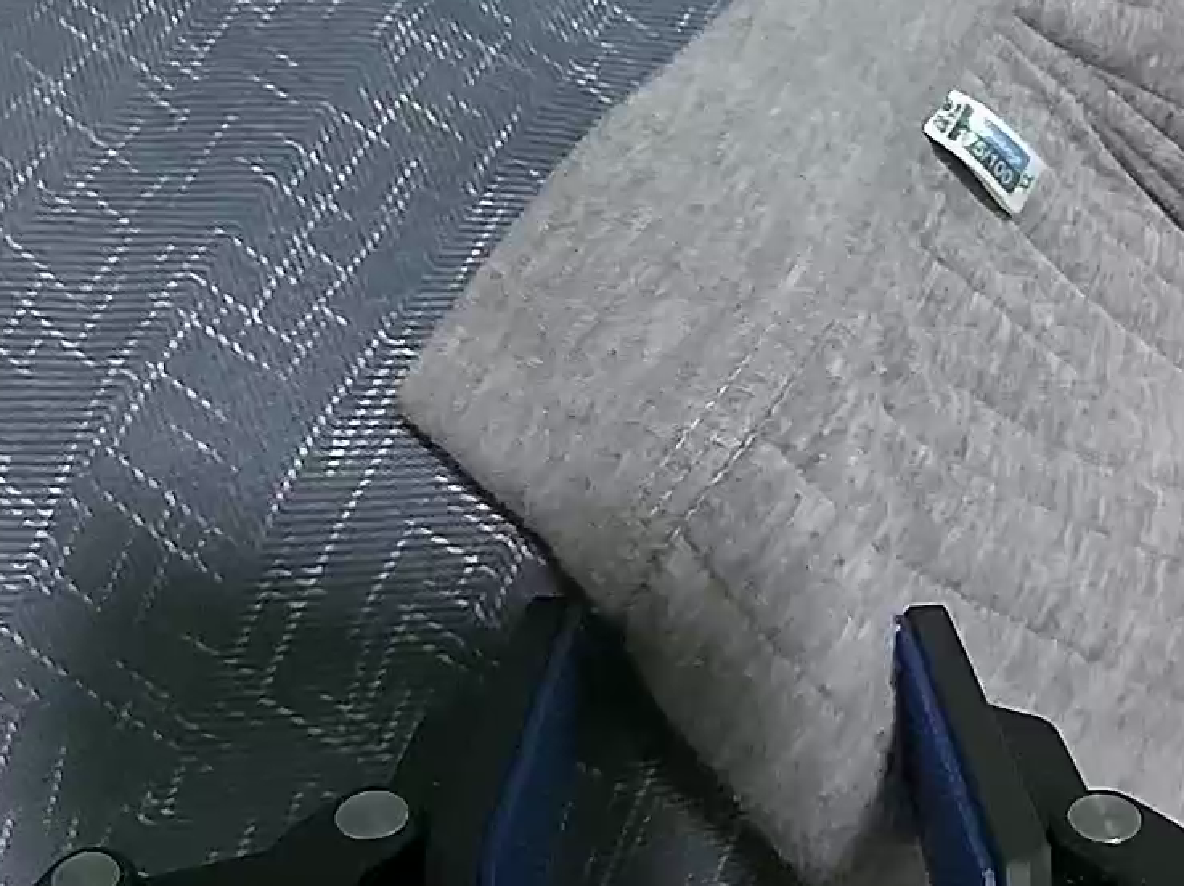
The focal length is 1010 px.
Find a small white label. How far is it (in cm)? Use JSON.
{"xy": [966, 127], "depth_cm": 16.6}
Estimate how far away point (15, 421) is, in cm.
10.9
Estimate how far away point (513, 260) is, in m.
0.13
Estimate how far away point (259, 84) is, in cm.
13.4
